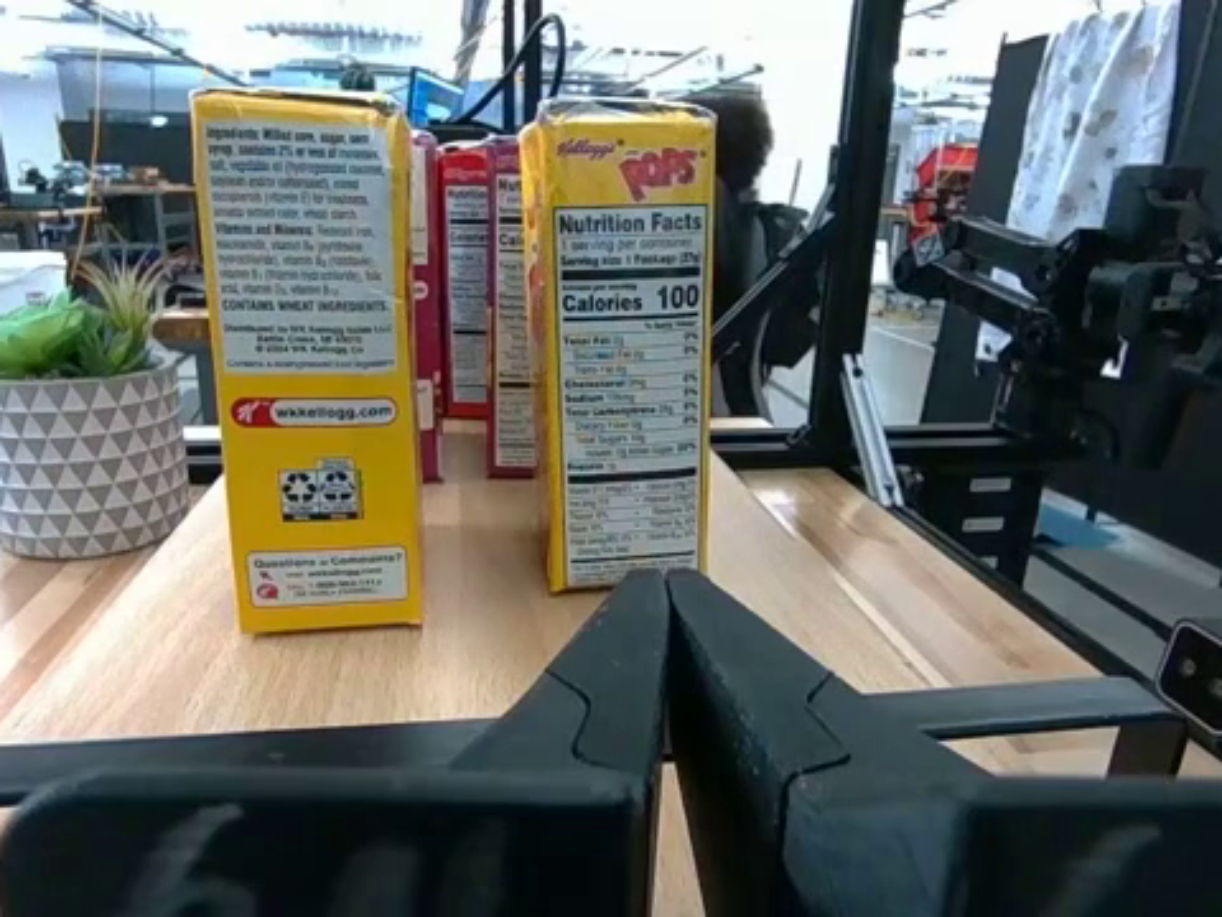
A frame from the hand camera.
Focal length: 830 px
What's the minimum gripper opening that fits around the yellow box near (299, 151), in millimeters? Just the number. 41
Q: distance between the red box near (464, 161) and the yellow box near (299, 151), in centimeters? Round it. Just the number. 21
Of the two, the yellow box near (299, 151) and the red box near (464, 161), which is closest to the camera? yellow box
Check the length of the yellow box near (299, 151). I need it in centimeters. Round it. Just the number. 12
